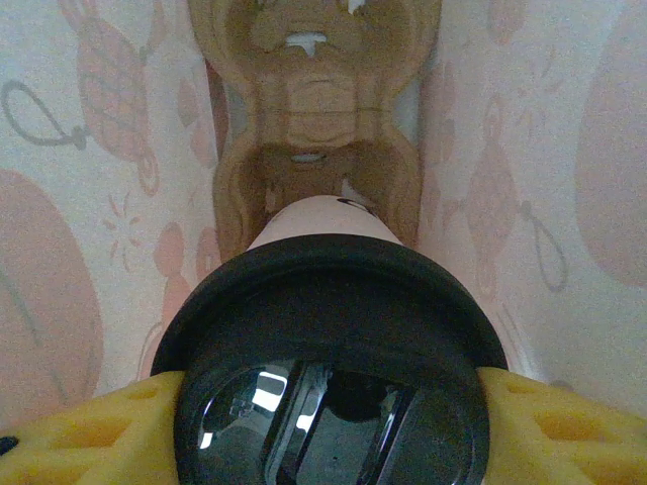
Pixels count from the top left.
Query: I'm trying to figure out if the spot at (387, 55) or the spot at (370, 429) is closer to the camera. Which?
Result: the spot at (370, 429)
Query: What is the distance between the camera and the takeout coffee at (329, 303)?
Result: 7.6 cm
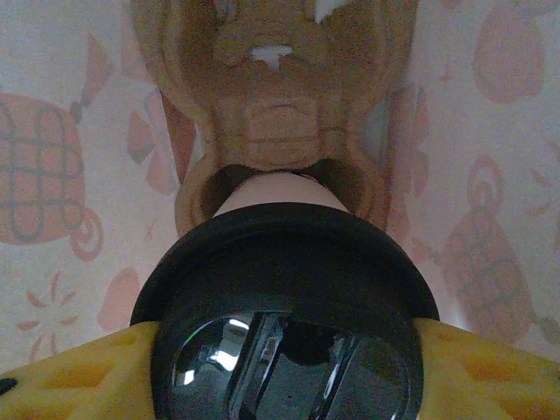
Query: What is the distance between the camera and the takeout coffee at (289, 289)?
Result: 6.6 cm
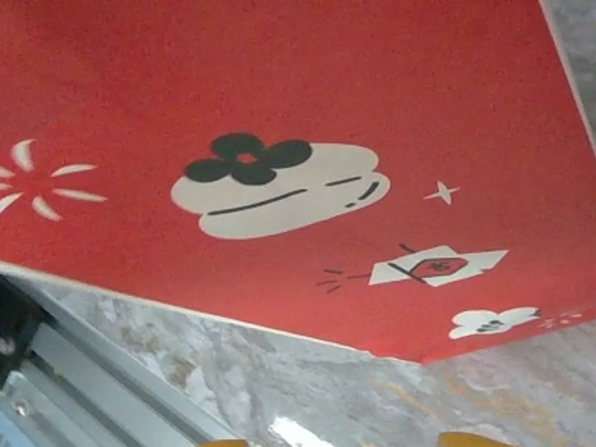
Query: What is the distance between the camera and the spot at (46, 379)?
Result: 44.0 cm
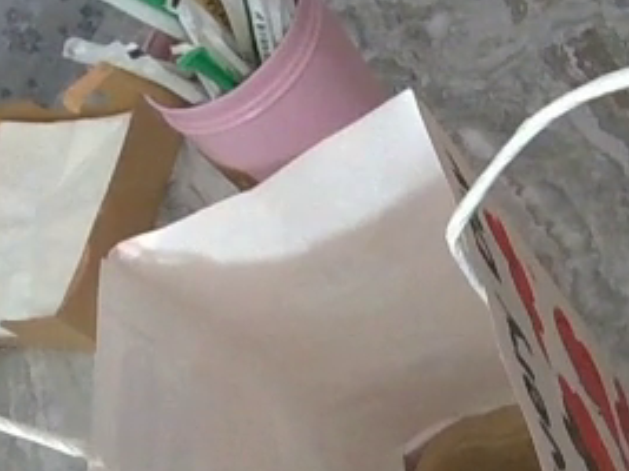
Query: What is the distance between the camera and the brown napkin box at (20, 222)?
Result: 74.0 cm
